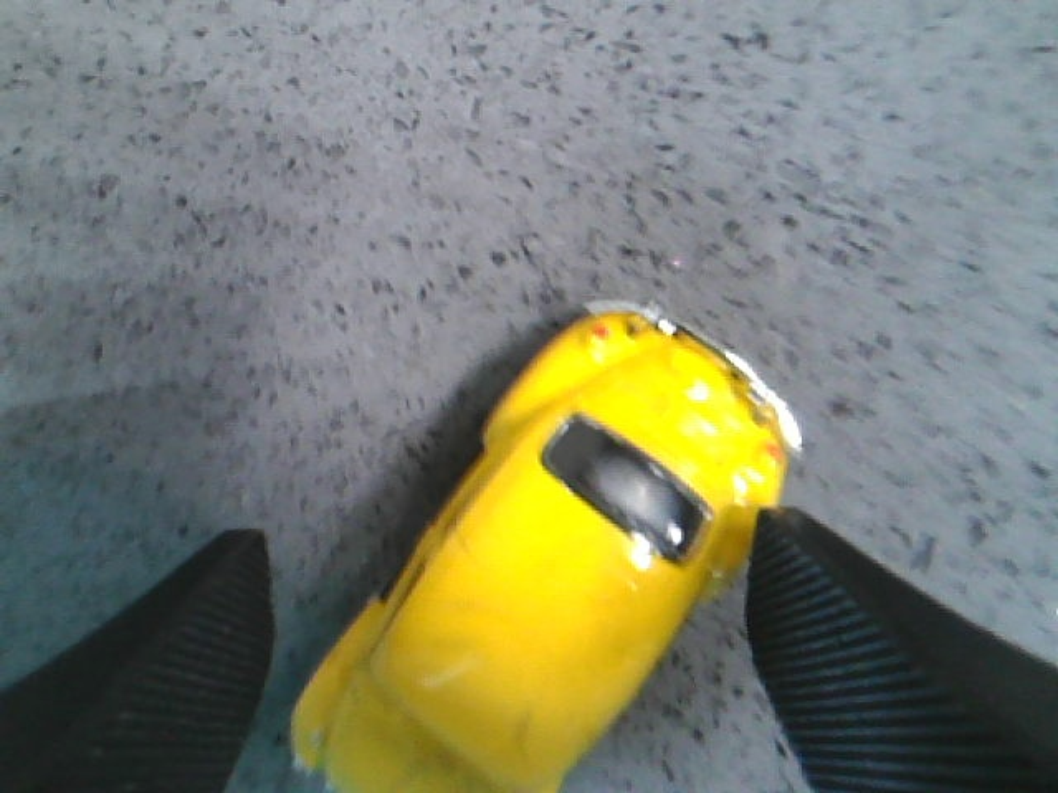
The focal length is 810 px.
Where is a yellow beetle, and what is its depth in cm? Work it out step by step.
Position in the image: (607, 503)
Endpoints: (443, 508), (660, 656)
Span in pixels = √((660 - 443)² + (656 - 508)²) = 263 px
Real span ≈ 4.1 cm
Depth = focal length × real span / span in pixels = 810 × 4.1 / 263 = 12.6 cm
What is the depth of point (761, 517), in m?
0.11
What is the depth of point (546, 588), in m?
0.12
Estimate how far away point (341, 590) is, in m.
0.17
